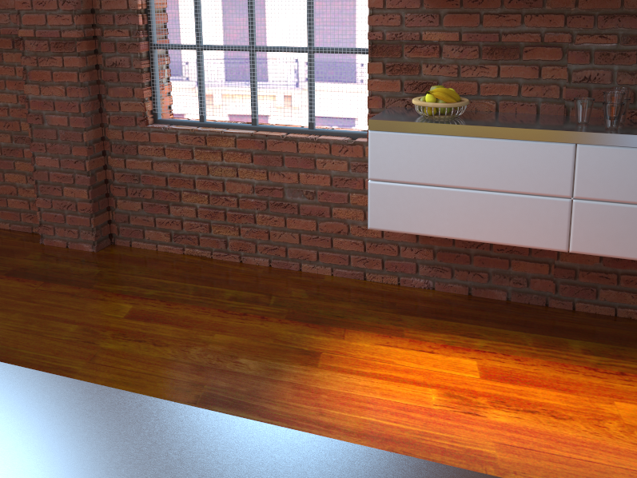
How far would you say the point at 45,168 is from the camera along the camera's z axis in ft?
12.7

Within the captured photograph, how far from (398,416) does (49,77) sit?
8.25ft

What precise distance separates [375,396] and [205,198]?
1579 mm

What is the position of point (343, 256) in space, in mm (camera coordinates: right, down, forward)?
(122, 85, 3491)

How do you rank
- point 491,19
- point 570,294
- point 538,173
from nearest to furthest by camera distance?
point 538,173 < point 491,19 < point 570,294

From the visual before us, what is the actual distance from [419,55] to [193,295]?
4.97ft

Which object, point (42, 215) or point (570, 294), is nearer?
point (570, 294)

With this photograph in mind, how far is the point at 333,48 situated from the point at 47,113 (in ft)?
5.30

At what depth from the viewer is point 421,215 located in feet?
9.54

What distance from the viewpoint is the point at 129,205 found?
12.7 ft

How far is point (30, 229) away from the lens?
13.8 feet

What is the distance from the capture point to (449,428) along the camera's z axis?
2373 millimetres

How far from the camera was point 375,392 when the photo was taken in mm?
2576

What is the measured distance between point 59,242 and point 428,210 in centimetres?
219

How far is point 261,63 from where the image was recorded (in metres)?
6.93

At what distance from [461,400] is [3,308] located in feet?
6.78

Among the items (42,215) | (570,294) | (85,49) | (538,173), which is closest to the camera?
(538,173)

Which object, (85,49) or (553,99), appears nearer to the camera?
(553,99)

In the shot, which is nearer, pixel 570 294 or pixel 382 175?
pixel 382 175

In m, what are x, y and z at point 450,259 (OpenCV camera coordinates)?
(0.61, 0.09, 3.29)

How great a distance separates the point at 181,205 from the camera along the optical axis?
3767 millimetres

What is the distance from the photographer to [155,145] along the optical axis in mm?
3703

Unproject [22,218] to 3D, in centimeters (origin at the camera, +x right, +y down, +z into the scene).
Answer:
(-175, -12, 420)
